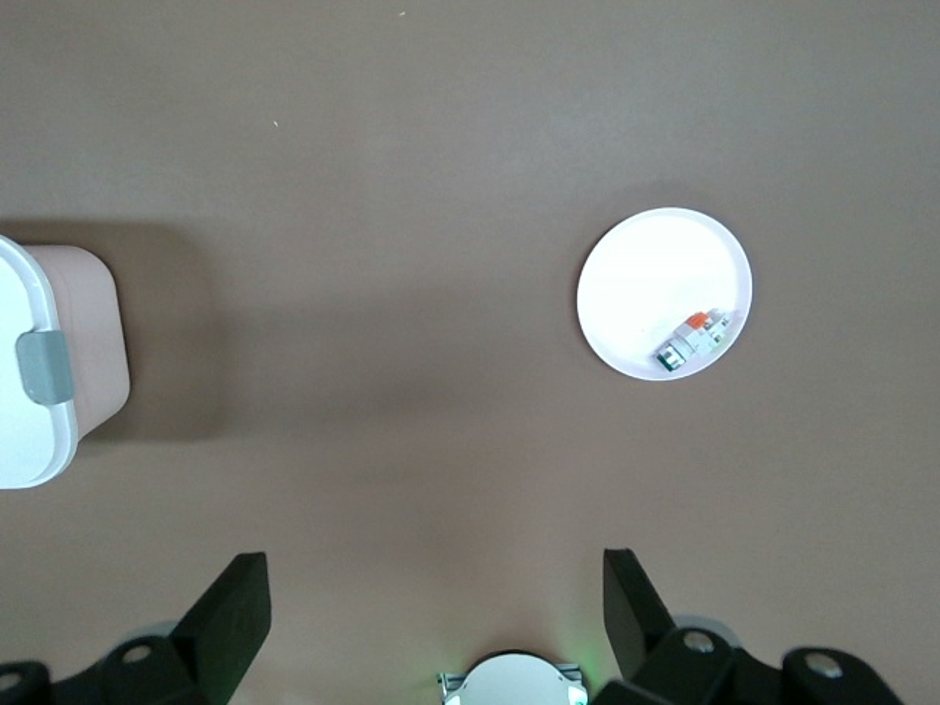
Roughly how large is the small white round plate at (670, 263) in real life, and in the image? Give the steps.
Physical size ≈ 18.5 cm
Edges: (577, 293), (751, 293)
Apparent size = 751 - 577 = 174 px
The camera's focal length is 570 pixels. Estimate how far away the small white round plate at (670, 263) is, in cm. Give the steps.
Distance from the camera = focal length · physical size / apparent size = 570 · 18.5 / 174 = 60.6 cm
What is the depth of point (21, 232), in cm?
61.4
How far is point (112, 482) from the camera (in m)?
0.689
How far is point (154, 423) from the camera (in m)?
0.668
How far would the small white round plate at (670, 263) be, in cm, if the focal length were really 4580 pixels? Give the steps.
Distance from the camera = focal length · physical size / apparent size = 4580 · 18.5 / 174 = 487.0 cm
